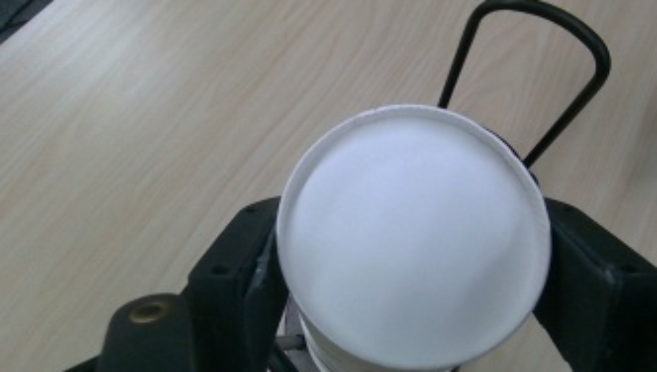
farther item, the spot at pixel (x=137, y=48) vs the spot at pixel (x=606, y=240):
the spot at pixel (x=137, y=48)
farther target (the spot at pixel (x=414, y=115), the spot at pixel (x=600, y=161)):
the spot at pixel (x=600, y=161)
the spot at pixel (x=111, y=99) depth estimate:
34 centimeters
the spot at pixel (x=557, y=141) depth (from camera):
30 centimeters
